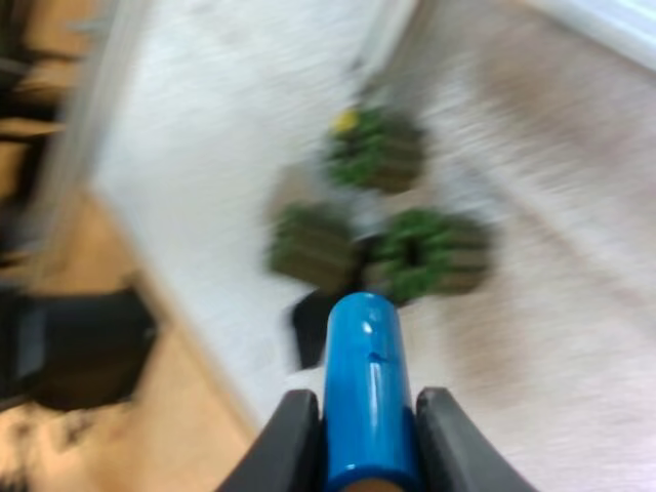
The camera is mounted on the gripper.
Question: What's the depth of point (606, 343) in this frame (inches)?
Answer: Approx. 10.2 in.

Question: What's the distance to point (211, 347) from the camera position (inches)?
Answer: Approx. 18.4 in.

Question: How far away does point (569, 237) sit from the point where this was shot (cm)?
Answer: Approx. 27.0 cm.

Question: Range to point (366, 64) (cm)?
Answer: Approx. 33.2 cm.

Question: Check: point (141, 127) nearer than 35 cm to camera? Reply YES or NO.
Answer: NO.

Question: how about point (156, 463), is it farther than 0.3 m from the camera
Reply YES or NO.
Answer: YES.

